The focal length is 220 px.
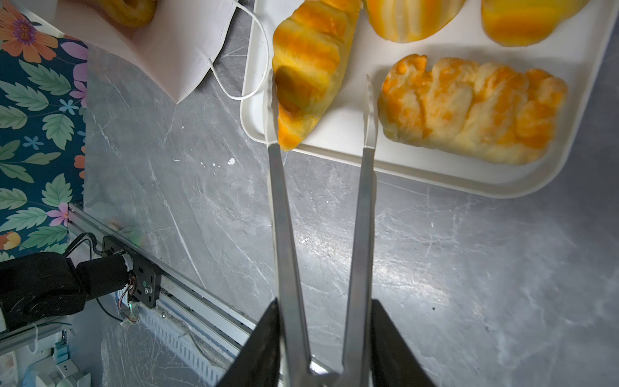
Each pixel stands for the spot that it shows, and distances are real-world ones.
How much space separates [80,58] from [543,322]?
0.928 metres

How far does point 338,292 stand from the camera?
0.237 meters

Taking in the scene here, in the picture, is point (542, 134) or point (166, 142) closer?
point (542, 134)

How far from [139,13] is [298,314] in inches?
19.01

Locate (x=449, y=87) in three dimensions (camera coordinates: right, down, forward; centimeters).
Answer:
(8.3, -6.1, 14.3)

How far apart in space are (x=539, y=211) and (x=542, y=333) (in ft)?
0.286

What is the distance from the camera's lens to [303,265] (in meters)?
0.255

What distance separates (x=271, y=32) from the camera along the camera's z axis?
259mm

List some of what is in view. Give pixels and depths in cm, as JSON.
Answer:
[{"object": "croissant", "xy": [308, 67], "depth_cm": 17.0}]

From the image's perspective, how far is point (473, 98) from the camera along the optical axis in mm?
138

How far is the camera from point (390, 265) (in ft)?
0.694

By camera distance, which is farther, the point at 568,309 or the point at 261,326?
the point at 568,309

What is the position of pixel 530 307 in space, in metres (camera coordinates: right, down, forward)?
(0.158, 0.087, 0.167)

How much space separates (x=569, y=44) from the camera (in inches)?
5.92

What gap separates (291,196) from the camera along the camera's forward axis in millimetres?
258

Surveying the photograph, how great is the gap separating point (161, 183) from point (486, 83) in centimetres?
45.7

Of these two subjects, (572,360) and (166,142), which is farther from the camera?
(166,142)

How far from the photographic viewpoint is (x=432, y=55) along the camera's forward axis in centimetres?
18.7
